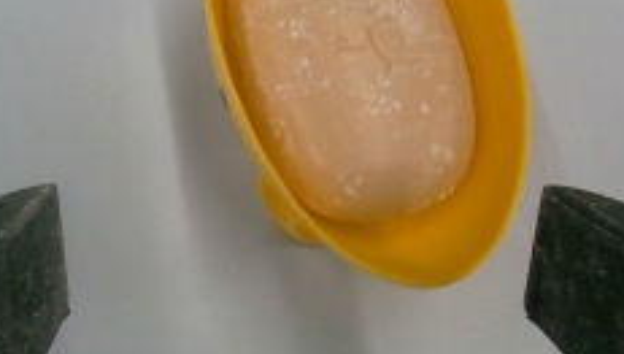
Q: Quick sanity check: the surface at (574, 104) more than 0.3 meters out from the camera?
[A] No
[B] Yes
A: A
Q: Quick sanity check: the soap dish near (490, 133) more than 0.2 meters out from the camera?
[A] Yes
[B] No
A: B
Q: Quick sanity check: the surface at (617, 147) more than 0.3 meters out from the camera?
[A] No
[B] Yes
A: A
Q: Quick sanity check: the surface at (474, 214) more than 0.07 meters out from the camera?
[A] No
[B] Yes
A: B
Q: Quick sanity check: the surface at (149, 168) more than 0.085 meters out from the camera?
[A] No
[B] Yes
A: B
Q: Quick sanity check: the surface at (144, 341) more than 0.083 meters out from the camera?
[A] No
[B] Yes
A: B
